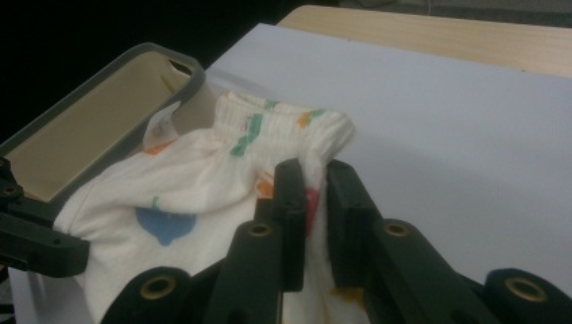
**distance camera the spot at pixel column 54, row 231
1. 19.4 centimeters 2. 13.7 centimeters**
2. 13.7 centimeters

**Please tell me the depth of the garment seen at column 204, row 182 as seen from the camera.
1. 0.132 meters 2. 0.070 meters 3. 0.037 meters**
1. 0.132 meters

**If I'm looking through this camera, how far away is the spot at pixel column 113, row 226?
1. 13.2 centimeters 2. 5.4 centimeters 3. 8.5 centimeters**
1. 13.2 centimeters

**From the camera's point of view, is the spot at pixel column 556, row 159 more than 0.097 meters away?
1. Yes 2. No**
1. Yes

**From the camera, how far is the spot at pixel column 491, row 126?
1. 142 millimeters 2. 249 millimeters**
2. 249 millimeters

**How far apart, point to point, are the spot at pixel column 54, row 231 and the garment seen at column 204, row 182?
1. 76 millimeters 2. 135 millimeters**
1. 76 millimeters

